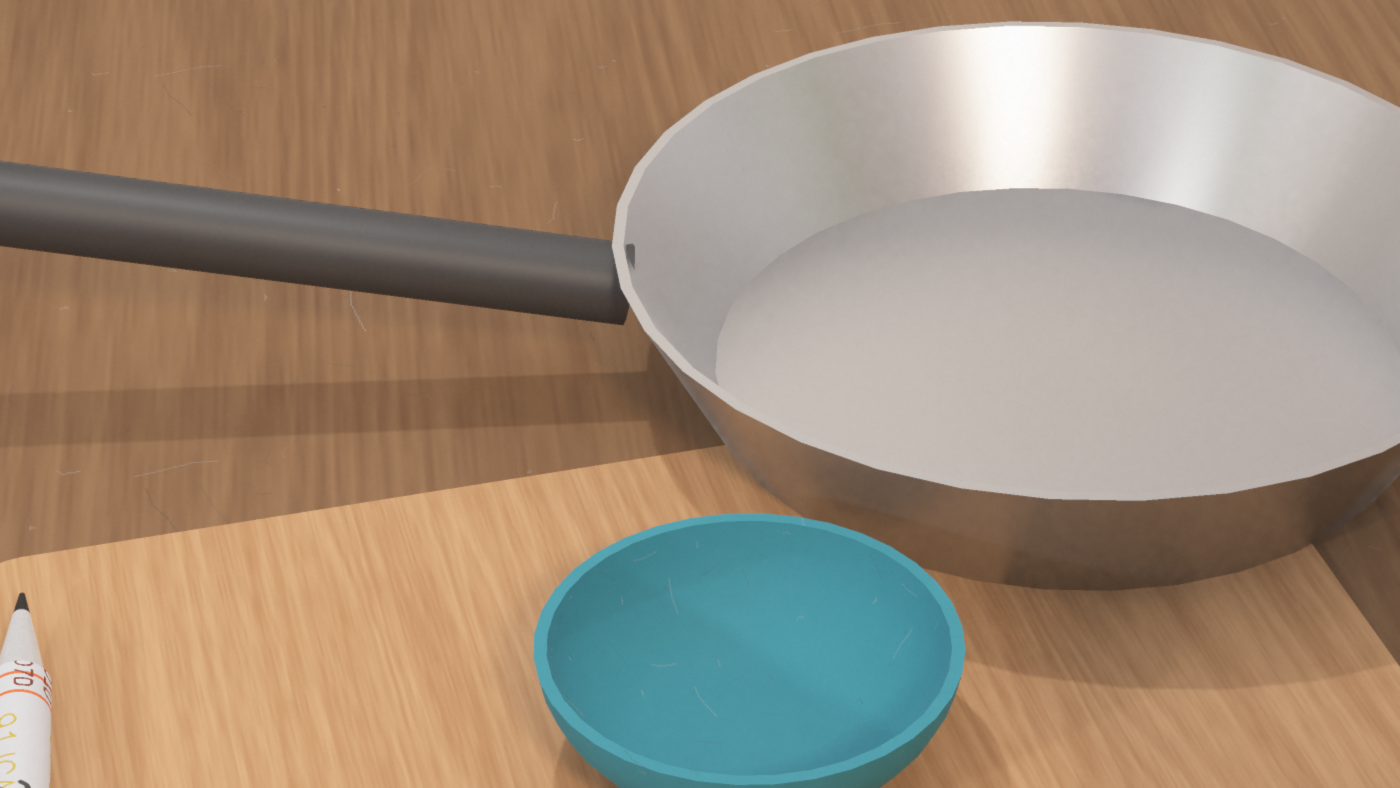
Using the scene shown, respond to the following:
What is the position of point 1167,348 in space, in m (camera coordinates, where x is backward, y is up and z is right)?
(-0.853, 0.012, 0.127)

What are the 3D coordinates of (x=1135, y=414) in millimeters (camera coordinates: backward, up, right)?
(-827, -5, 115)

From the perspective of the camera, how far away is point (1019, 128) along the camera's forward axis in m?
0.92

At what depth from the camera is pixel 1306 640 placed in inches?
29.68

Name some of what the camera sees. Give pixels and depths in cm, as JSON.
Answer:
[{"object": "pan", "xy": [946, 289], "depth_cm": 87.8}]

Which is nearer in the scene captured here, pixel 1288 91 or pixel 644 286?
pixel 644 286

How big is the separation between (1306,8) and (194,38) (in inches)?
14.36

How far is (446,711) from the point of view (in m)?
0.73

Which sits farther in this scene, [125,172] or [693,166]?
[125,172]

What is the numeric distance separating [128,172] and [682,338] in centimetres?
21.3

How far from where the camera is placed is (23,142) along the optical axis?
962 millimetres

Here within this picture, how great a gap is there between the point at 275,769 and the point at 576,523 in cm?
11.5

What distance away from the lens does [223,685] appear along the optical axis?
2.437ft

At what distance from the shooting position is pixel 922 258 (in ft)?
2.93

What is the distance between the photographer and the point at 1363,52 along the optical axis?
100.4 centimetres

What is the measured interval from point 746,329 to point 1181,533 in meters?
0.16

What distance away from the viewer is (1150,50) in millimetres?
917
